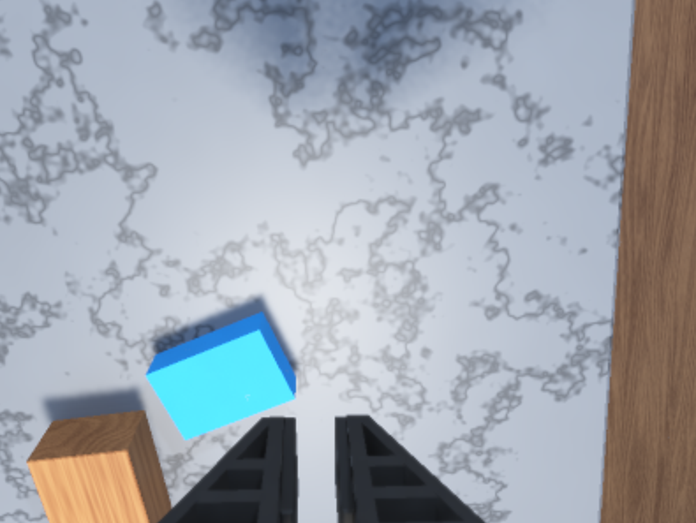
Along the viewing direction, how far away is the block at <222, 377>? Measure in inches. 9.8 inches
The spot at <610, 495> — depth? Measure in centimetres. 137.1 centimetres
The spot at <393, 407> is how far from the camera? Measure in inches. 10.9 inches
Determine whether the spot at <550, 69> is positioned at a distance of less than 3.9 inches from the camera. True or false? false
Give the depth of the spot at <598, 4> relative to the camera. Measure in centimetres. 22.8 centimetres
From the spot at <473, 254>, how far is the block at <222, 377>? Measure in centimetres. 10.8 centimetres
